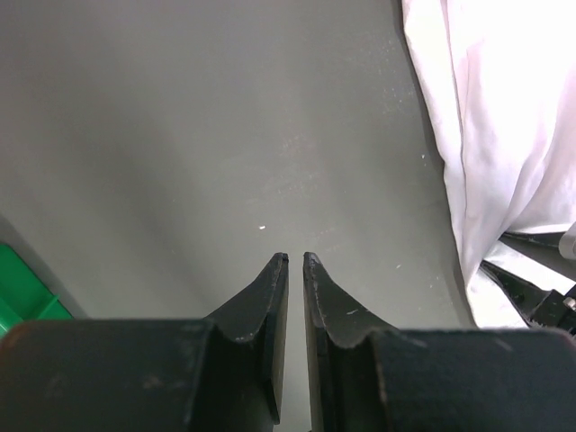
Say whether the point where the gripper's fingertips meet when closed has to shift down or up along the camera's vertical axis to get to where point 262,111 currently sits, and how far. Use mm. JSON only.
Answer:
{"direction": "up", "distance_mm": 88}

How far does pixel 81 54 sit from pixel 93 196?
89mm

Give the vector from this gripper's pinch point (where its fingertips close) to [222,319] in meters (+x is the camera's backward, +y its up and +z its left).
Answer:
(0.071, -0.004, 0.017)

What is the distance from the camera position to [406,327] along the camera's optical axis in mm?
323

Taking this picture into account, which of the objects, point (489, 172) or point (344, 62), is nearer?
point (344, 62)

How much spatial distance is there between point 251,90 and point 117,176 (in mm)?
107

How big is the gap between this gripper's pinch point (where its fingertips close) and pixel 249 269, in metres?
0.134

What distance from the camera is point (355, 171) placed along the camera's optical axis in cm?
25.6

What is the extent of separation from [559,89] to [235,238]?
249 millimetres

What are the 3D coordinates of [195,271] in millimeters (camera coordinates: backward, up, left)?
(-271, -42, 75)

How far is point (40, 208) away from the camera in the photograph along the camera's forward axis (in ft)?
0.777

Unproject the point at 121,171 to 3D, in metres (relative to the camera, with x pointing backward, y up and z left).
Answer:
(-0.234, 0.030, 0.114)

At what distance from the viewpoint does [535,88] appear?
0.769 feet

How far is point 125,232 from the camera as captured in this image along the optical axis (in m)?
0.251

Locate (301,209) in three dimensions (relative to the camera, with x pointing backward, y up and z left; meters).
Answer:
(-0.262, 0.005, -0.007)

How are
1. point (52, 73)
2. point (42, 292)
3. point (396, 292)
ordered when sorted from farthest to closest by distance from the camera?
point (396, 292) → point (42, 292) → point (52, 73)

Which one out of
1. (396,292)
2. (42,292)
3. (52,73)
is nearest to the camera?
(52,73)

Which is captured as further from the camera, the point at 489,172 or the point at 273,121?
the point at 489,172

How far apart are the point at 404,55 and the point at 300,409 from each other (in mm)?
325

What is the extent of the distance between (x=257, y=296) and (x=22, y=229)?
0.752 feet

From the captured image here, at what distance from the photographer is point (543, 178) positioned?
0.869ft

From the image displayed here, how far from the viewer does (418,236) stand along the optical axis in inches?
11.23

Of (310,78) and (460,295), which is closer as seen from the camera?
(310,78)

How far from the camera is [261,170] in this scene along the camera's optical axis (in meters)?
0.246

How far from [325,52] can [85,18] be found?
141mm

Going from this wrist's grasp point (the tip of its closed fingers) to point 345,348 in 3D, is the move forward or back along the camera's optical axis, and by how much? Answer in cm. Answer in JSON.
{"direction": "back", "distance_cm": 10.6}

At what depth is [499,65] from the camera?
224 mm
